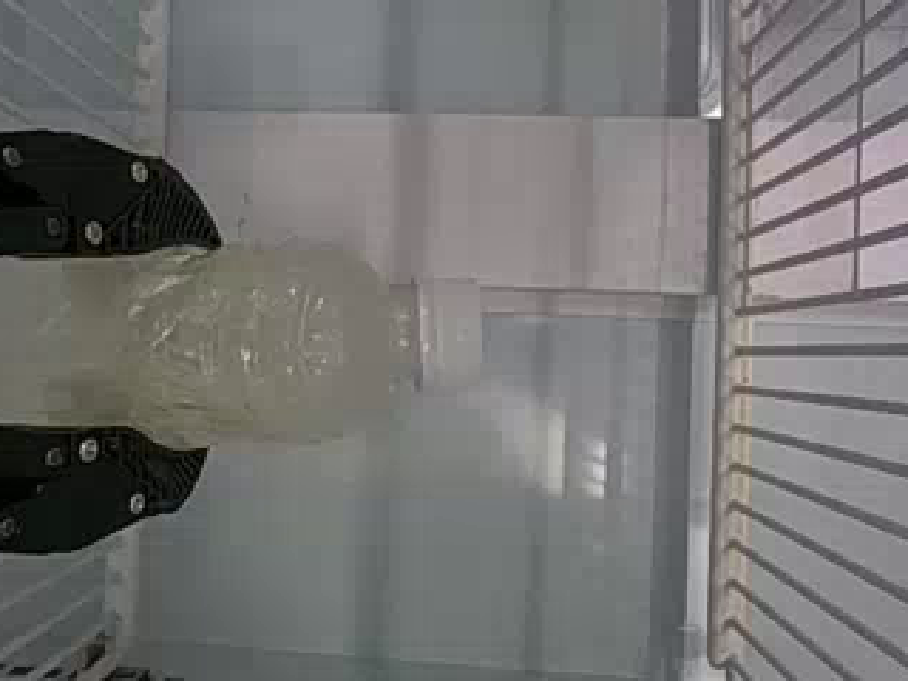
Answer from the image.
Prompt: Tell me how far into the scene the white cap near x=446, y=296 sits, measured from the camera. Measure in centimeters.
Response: 16.3 centimeters

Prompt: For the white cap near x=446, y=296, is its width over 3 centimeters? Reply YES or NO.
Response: NO

